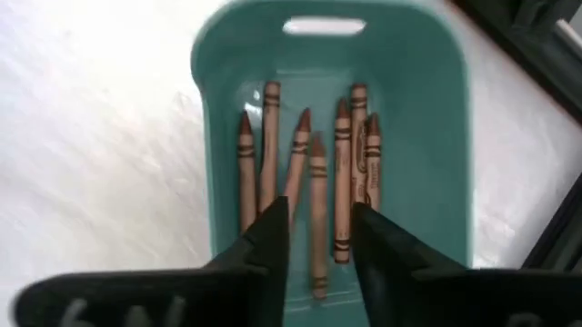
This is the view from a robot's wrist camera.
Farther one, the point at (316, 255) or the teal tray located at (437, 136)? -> the point at (316, 255)
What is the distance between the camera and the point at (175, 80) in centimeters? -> 15.1 centimeters
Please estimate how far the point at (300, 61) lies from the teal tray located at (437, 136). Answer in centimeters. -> 7.4 centimeters
